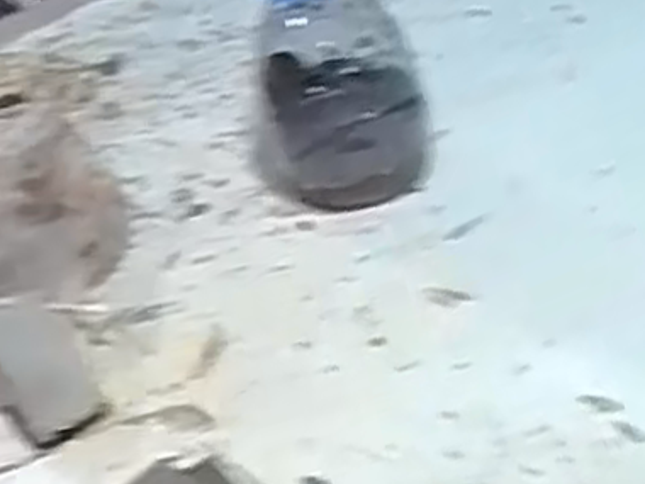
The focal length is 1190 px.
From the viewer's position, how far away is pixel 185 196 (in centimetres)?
71.4

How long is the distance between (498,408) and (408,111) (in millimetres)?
189

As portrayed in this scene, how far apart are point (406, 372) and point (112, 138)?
306 mm

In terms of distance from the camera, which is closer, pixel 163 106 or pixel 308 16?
pixel 308 16

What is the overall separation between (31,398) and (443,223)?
9.39 inches

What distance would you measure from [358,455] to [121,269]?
0.654 ft

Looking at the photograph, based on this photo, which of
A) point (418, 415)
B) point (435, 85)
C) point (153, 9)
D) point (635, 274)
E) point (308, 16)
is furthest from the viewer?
point (153, 9)

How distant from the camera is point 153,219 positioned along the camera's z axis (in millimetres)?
705

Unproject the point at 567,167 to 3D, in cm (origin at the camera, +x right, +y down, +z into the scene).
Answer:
(14.0, -4.3, 67.3)

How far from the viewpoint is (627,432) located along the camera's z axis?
1.725 feet

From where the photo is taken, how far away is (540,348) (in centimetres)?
56.8

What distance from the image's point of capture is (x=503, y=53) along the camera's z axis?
0.780 meters

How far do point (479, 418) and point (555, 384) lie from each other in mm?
42

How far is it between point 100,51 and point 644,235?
0.444 m

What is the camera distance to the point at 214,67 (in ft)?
2.710

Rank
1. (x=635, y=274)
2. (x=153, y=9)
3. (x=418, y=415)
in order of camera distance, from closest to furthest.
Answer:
(x=418, y=415) < (x=635, y=274) < (x=153, y=9)

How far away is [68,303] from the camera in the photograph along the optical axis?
63.5 cm

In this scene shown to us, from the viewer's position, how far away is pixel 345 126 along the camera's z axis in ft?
2.130

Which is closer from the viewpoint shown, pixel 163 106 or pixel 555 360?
pixel 555 360

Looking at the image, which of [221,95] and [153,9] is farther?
[153,9]

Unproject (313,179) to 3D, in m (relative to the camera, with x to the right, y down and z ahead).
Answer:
(-0.005, -0.035, 0.663)

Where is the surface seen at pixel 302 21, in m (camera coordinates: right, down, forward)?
(-0.011, -0.124, 0.668)

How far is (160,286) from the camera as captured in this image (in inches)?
25.75
